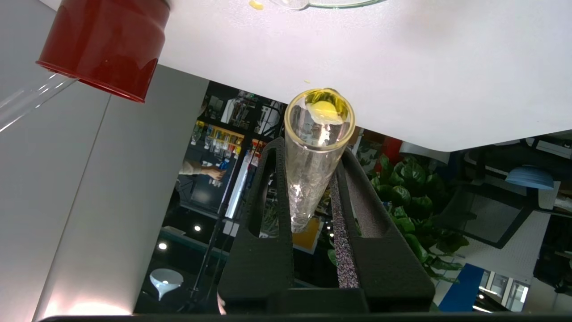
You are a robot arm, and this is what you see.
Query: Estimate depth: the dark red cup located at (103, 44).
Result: The depth is 22.1 cm.
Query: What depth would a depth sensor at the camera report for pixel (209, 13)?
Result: It's 25.2 cm away.
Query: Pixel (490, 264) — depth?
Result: Around 237.6 cm.
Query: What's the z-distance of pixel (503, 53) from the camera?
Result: Close to 16.5 cm.
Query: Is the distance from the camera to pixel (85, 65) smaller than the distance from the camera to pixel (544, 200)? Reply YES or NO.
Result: YES.
